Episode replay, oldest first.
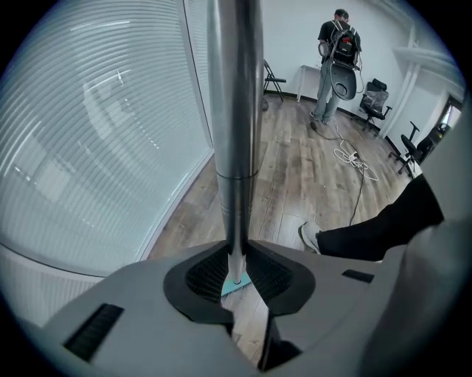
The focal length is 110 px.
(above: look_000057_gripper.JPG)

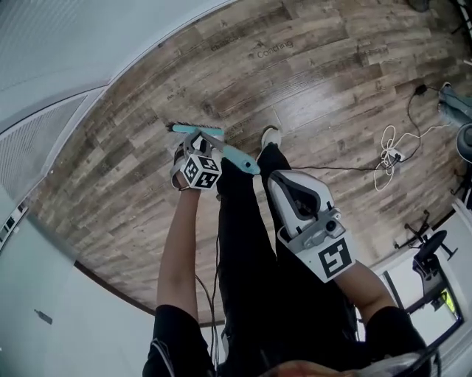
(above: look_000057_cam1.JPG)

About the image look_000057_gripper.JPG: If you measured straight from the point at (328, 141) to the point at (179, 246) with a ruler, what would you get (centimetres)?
In the real scene, the point at (328, 141) and the point at (179, 246) are separated by 153.4 cm, point to point.

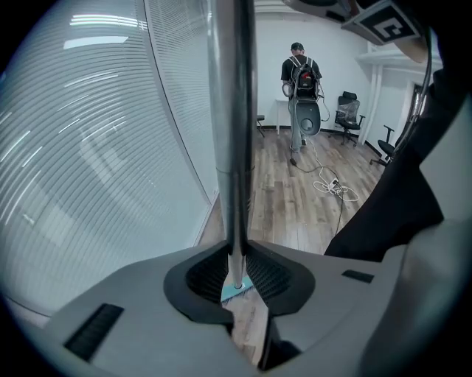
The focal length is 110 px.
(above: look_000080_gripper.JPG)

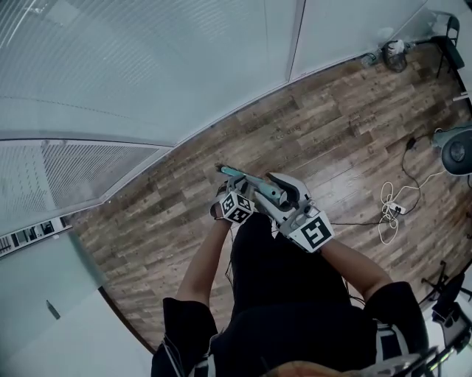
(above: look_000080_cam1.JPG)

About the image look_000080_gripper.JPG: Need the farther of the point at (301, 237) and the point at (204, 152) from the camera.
Between the point at (301, 237) and the point at (204, 152), the greater distance from the camera belongs to the point at (204, 152).

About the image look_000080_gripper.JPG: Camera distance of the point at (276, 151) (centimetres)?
The point at (276, 151) appears at a camera distance of 163.8 cm.

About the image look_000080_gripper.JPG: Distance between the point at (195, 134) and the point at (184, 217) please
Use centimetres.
The 3D distance between the point at (195, 134) and the point at (184, 217) comes to 61.7 cm.

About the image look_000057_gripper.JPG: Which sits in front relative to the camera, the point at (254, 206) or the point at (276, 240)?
Between the point at (254, 206) and the point at (276, 240), the one more in the foreground is the point at (276, 240).

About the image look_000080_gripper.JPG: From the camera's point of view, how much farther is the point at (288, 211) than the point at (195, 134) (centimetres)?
Taking the point at (195, 134) as the reference, the point at (288, 211) is farther away by 14.2 cm.

